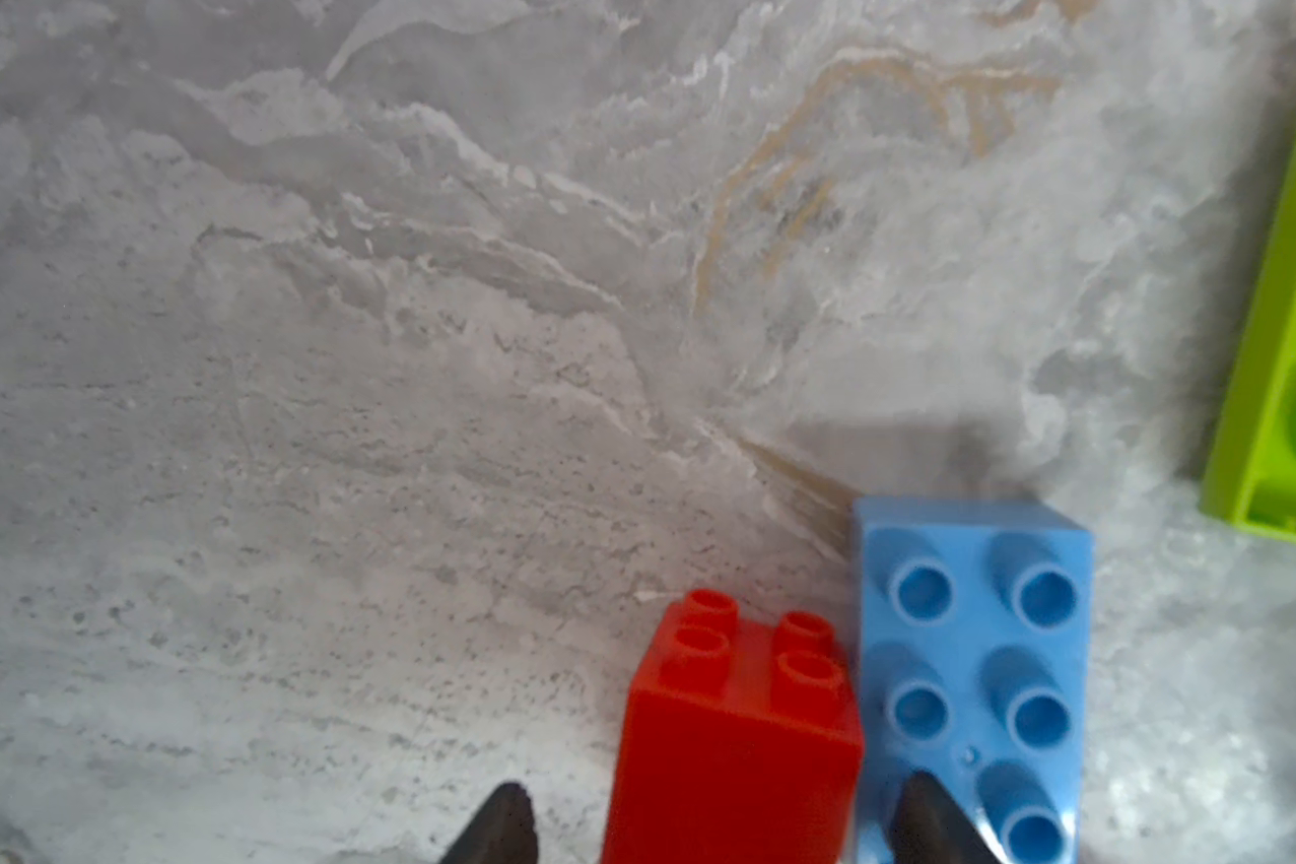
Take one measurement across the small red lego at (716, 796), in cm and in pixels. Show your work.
True size ≈ 3.2 cm
Endpoints: (614, 775), (847, 824)
Size in the image = √((847 − 614)² + (824 − 775)²) = 238 px
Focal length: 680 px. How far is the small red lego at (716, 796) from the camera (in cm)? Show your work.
Depth = focal length × true size / size in the image = 680 × 3.2 / 238 = 9.1 cm
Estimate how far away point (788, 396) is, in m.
0.116
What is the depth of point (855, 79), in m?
0.110
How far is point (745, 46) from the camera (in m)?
0.112
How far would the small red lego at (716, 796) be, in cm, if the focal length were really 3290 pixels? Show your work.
Depth = focal length × true size / size in the image = 3290 × 3.2 / 238 = 44.2 cm
